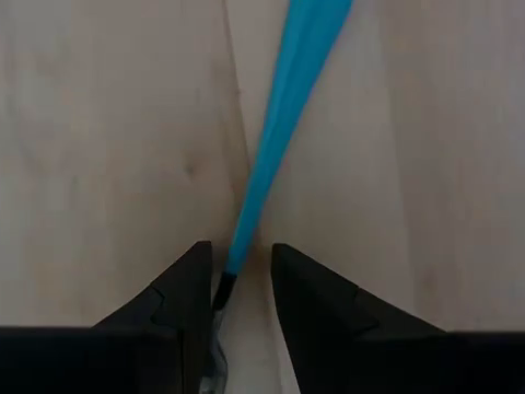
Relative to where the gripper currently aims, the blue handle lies 2 centimeters to the right and 7 centimeters up.
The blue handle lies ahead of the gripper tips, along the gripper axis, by 2 centimeters.
